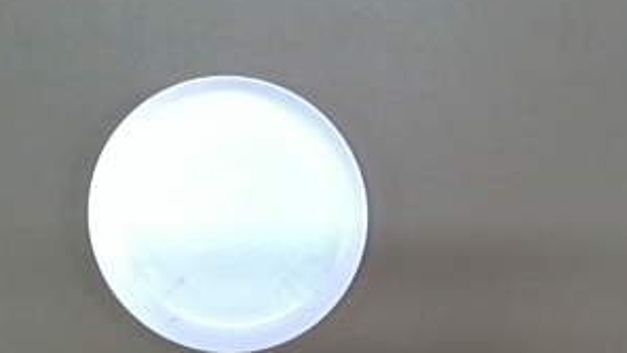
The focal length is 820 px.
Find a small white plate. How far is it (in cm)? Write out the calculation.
Position in the image: (229, 214)
Edges: (87, 215), (368, 215)
Size in the image = 368 - 87 = 281 px
Physical size ≈ 18.6 cm
Depth = focal length · physical size / size in the image = 820 · 18.6 / 281 = 54.3 cm
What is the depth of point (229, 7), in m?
0.54
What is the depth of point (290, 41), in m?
0.54
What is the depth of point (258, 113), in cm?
54.1
